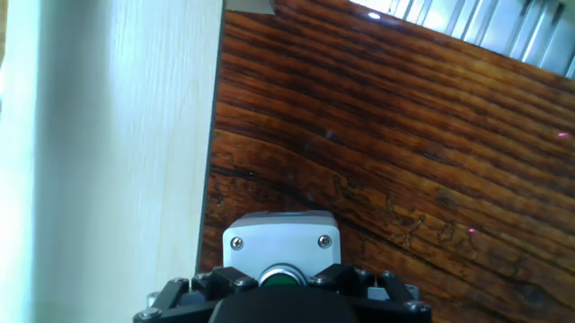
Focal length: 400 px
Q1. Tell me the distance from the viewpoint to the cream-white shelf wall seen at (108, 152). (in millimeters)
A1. 314 millimeters.

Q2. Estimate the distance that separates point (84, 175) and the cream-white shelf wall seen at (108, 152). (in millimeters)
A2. 26 millimeters.

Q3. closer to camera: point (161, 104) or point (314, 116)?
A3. Point (161, 104).

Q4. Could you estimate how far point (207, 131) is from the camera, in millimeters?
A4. 301 millimeters.

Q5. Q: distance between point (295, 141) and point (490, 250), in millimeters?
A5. 299 millimeters.

